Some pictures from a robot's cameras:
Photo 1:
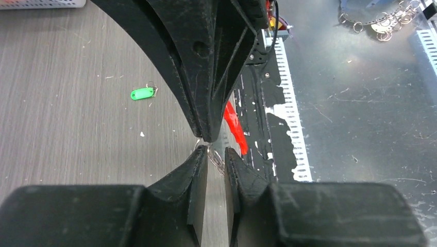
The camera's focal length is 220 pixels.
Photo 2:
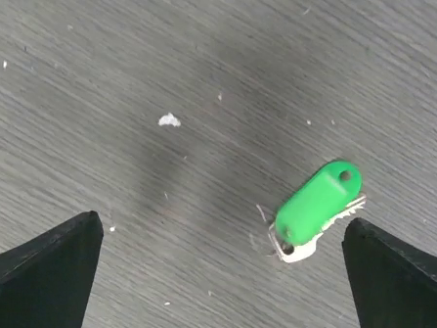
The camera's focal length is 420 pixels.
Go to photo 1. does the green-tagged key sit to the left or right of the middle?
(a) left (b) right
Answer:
(a) left
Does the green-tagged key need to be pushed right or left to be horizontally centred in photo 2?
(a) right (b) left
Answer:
(b) left
